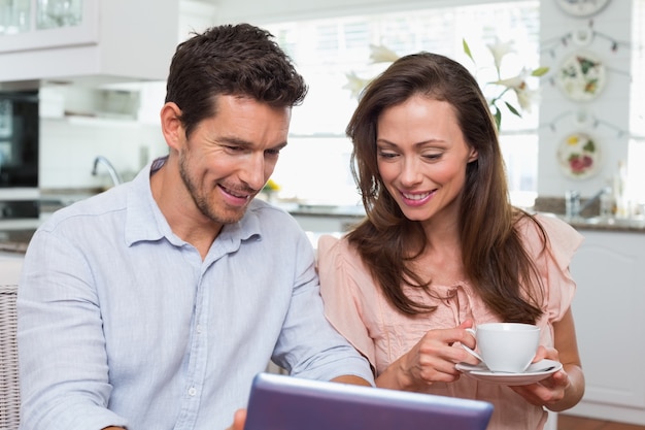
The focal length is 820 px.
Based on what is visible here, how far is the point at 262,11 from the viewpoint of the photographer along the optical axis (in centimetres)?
675

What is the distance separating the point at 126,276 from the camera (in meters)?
1.45

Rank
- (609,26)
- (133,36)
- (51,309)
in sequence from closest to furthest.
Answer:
(51,309) < (133,36) < (609,26)

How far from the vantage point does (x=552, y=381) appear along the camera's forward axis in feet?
4.73

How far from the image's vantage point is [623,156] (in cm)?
506

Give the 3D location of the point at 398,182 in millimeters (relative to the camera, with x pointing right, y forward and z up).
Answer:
(152, 1641, 66)

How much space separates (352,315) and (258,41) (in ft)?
1.92

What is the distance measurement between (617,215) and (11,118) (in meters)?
3.53

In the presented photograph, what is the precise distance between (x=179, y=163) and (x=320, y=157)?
5177 millimetres

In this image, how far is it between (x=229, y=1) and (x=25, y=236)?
13.4ft

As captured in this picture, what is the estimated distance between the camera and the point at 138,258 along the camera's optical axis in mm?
1479

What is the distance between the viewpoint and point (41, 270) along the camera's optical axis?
1387mm

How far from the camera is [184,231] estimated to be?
5.15ft

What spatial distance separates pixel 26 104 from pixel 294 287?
344 centimetres

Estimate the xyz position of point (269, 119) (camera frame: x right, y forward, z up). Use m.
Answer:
(-0.10, 1.46, 0.17)

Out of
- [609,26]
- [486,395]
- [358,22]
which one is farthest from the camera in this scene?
[358,22]

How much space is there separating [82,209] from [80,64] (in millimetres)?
1840

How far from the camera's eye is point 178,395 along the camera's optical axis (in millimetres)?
1480

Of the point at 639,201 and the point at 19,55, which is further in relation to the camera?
the point at 639,201

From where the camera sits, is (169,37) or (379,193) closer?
(379,193)

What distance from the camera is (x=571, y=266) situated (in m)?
4.19

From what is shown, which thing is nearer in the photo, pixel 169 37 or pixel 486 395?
pixel 486 395

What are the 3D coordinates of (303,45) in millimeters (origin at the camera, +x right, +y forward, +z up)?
(-156, 6695, 1387)
